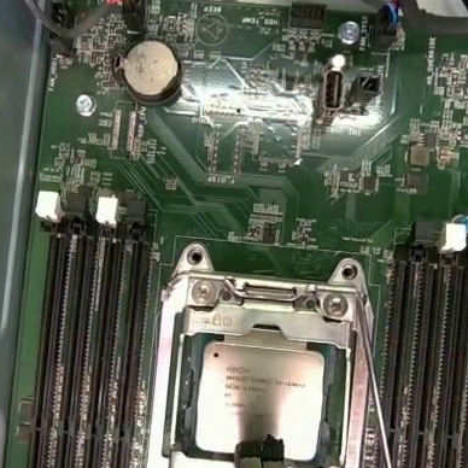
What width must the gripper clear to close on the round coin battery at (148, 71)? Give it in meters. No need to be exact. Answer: 0.02 m wide.
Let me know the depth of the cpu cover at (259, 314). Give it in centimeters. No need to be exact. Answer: It's 17 cm away.
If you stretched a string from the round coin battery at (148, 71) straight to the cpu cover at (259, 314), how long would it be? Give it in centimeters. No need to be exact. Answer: They're about 9 cm apart.
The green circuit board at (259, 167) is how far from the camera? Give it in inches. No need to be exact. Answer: Somewhere near 7 in.
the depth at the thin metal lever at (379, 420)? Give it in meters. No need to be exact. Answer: I'd say 0.17 m.
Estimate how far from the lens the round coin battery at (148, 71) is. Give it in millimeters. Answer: Depth: 170 mm.
